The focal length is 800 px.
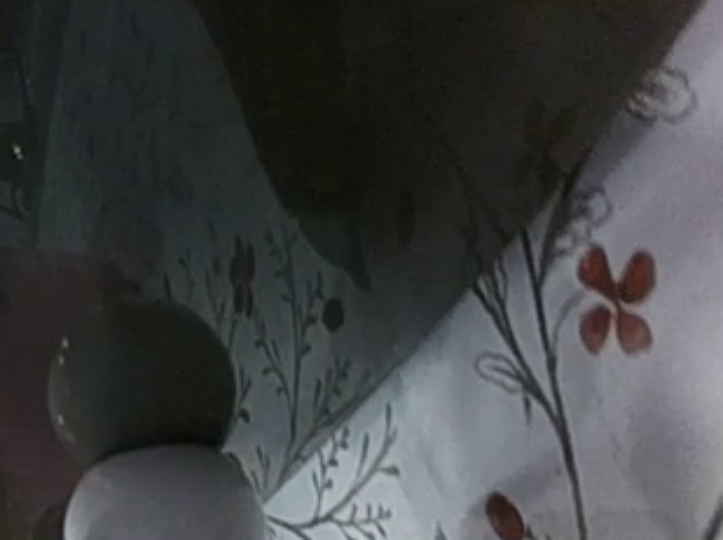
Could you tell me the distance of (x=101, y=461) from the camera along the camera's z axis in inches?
4.08

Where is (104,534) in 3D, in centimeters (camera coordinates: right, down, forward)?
(-3.2, 3.5, 9.5)

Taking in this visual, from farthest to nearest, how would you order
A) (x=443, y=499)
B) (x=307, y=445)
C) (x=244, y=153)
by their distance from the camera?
(x=307, y=445)
(x=443, y=499)
(x=244, y=153)

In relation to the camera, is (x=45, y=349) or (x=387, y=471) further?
(x=387, y=471)

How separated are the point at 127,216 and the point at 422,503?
0.230 feet

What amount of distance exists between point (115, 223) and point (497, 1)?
0.109 ft

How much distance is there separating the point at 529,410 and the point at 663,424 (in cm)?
2.1

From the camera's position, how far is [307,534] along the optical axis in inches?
6.03

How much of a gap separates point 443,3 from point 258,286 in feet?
0.12

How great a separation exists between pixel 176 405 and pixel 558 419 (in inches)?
1.78

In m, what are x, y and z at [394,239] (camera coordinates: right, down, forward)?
(0.003, -0.003, 0.078)

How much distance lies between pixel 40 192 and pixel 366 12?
0.03 meters

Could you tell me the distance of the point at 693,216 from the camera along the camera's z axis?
0.220 feet

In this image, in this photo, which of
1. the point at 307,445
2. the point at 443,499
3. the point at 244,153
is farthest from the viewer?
the point at 307,445

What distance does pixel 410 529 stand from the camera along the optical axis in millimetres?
116

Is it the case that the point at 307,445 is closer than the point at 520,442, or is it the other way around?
the point at 520,442

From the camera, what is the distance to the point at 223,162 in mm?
58

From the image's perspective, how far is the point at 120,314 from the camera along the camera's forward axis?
73 millimetres

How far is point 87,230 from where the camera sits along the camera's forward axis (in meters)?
0.06

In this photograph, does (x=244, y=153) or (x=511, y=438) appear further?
(x=511, y=438)

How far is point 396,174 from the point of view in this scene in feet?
0.22

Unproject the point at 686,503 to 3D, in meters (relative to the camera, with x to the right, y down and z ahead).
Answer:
(0.031, 0.022, 0.068)

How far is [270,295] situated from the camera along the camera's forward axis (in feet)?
0.26
